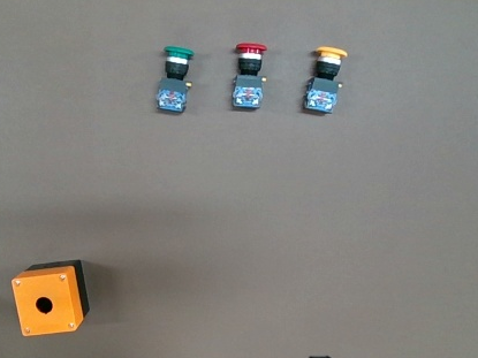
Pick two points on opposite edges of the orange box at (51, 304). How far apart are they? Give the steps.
Actual size ~ 8.8 cm
Edge pixels: (45, 264), (55, 331)
Size in the image = sqrt((55 - 45)**2 + (331 - 264)**2) = 68 px
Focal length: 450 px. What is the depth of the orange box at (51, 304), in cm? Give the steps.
Depth = focal length * actual size / size in the image = 450 * 8.8 / 68 = 58.2 cm
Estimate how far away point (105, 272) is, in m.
0.62
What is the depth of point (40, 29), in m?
0.57
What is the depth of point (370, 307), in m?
0.62
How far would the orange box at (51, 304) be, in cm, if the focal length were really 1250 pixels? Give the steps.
Depth = focal length * actual size / size in the image = 1250 * 8.8 / 68 = 161.8 cm
